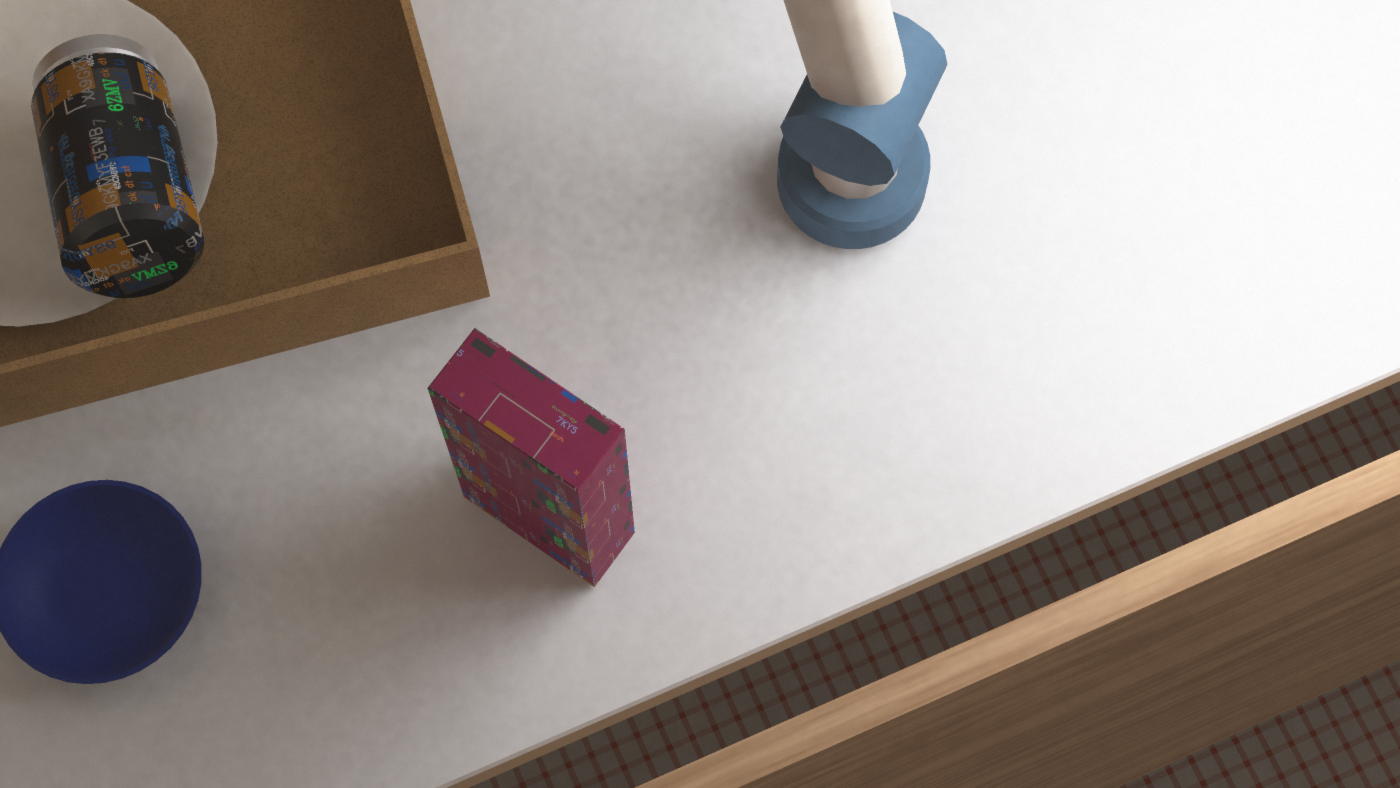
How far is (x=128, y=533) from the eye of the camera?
4.321 ft

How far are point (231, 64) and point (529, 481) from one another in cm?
38.8

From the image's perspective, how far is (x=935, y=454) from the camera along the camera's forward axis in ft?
4.390

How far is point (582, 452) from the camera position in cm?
113.8

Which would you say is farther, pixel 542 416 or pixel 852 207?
pixel 852 207

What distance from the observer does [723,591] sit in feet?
4.305

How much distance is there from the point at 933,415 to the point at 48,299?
51.2cm

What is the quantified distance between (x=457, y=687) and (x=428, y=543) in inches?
3.32

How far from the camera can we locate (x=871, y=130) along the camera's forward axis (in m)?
1.243

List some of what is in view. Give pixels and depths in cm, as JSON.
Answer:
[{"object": "jar", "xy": [114, 168], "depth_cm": 127.8}]

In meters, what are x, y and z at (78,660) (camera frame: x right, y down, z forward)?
(-0.341, 0.146, 1.288)

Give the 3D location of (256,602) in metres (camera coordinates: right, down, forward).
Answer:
(-0.248, 0.116, 1.310)

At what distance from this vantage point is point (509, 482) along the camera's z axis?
121.6cm

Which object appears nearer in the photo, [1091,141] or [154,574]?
[154,574]

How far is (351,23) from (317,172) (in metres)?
0.100

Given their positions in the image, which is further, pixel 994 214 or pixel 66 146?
pixel 994 214

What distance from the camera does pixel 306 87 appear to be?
1410mm

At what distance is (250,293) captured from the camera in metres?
1.367
